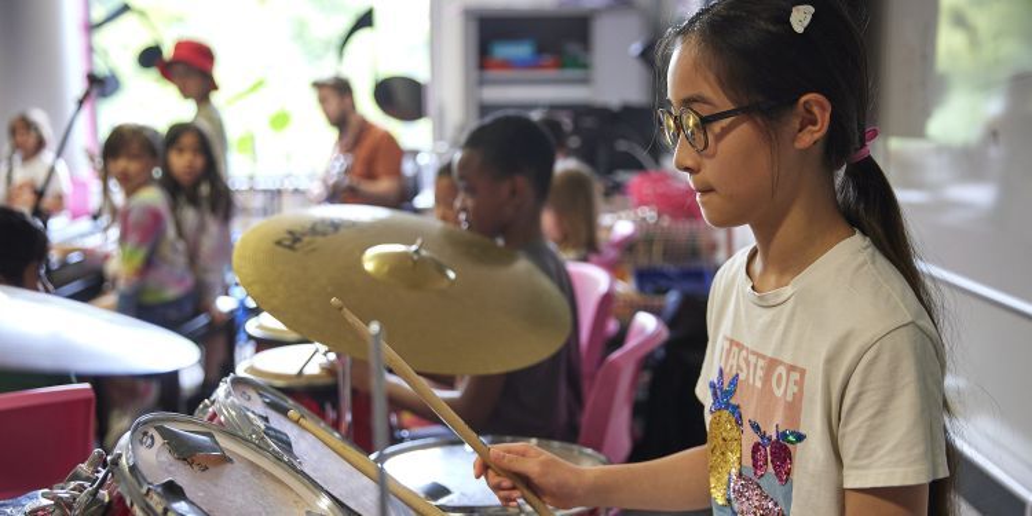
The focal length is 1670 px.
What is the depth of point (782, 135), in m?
1.80
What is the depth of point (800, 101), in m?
1.79
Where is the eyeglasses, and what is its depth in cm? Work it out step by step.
Pixel: (699, 123)
Edge pixels: (663, 131), (793, 101)
Apparent span = √((793 − 663)² + (131 − 101)²) = 133 px
True span ≈ 14.4 cm
Depth = focal length × true span ÷ apparent span = 1670 × 14.4 ÷ 133 = 180.8 cm
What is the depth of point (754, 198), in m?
1.80
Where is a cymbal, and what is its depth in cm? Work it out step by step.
Pixel: (403, 288)
Edge pixels: (235, 249), (571, 326)
Apparent span = √((571 − 235)² + (326 − 249)²) = 345 px
True span ≈ 46.3 cm
Depth = focal length × true span ÷ apparent span = 1670 × 46.3 ÷ 345 = 224.1 cm
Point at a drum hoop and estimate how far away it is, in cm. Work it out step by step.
Pixel: (487, 441)
Edge pixels: (372, 454), (608, 460)
Apparent span = √((608 − 372)² + (460 − 454)²) = 236 px
True span ≈ 33.6 cm
Depth = focal length × true span ÷ apparent span = 1670 × 33.6 ÷ 236 = 237.8 cm
